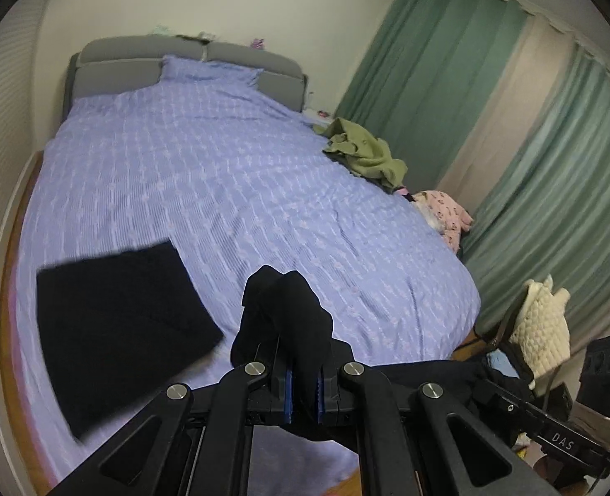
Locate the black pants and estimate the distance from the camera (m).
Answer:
(284, 305), 0.096 m

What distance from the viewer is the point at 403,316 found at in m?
0.72

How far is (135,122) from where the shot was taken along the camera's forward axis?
885mm

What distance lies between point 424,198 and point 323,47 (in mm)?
1702

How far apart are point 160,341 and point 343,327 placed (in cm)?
43.1

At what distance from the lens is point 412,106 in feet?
6.07

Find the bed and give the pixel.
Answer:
(232,189)

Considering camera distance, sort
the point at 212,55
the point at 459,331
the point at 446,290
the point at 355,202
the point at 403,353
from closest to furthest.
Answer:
the point at 403,353 → the point at 459,331 → the point at 446,290 → the point at 355,202 → the point at 212,55

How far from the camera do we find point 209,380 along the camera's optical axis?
1.342 ft

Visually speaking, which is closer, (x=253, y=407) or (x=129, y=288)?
(x=253, y=407)

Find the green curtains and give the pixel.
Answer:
(555, 205)

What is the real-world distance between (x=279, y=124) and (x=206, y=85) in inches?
20.78

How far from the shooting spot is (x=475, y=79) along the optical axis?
1364 mm

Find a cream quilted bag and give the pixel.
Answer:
[541, 326]

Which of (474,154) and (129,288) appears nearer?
(129,288)

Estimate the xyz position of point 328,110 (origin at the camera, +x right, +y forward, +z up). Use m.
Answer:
(0.268, 2.579, 1.544)

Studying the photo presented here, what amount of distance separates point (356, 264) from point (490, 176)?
1.58 metres

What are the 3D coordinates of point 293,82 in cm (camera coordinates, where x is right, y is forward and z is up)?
(-9.3, 181.4, 138.5)

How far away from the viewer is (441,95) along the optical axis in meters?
1.63

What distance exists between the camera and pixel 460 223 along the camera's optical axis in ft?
5.14

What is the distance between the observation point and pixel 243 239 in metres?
0.67
